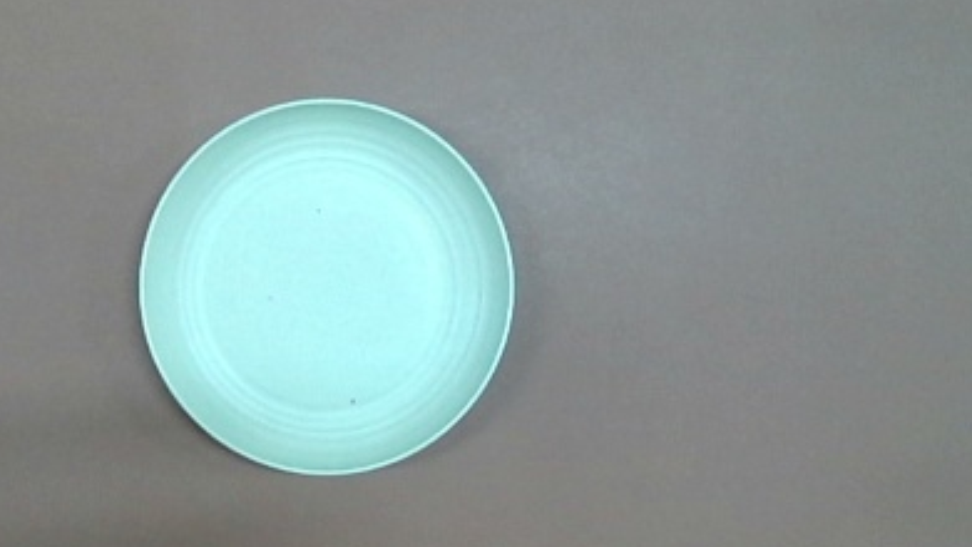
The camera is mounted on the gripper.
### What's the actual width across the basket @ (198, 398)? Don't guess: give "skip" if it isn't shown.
skip

### At which pixel can you see a green plate, and how far away, in cm? Don't guess: give "skip" if it isn't shown.
(326, 284), 59.8 cm

